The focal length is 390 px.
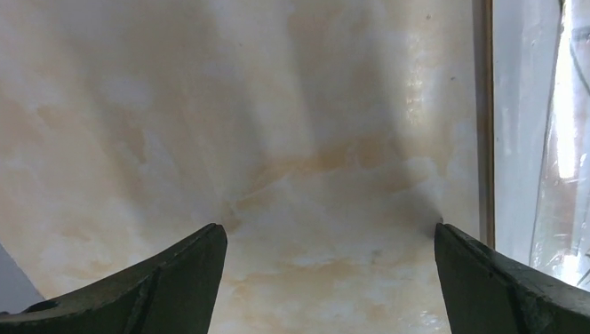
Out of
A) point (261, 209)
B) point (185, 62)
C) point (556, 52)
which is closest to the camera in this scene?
point (556, 52)

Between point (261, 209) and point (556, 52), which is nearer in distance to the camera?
point (556, 52)

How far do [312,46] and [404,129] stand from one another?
0.135 ft

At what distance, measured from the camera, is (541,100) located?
116 mm

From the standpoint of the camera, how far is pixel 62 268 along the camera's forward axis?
0.596 feet

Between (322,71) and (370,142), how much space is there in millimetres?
30

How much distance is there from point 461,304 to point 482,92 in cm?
6.7

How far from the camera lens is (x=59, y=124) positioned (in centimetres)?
14.8

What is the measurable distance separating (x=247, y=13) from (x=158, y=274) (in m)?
0.080

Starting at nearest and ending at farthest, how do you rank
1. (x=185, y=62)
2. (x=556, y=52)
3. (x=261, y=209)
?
(x=556, y=52), (x=185, y=62), (x=261, y=209)

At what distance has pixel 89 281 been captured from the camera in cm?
18.3

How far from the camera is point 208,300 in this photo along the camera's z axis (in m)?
0.130

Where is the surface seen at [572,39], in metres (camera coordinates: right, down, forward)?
(0.082, -0.038, 0.107)

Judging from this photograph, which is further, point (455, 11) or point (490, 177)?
point (490, 177)

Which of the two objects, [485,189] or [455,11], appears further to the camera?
[485,189]

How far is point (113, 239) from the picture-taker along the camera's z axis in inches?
6.68

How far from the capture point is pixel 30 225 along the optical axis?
0.172 metres

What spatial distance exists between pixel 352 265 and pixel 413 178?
0.154ft

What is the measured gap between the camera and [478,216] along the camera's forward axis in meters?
0.139

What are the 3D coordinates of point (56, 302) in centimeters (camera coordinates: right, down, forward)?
(-4.7, 2.7, 7.8)

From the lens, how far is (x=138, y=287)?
0.087 m

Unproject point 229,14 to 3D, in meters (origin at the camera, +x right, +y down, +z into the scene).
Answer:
(-0.020, -0.047, 0.122)
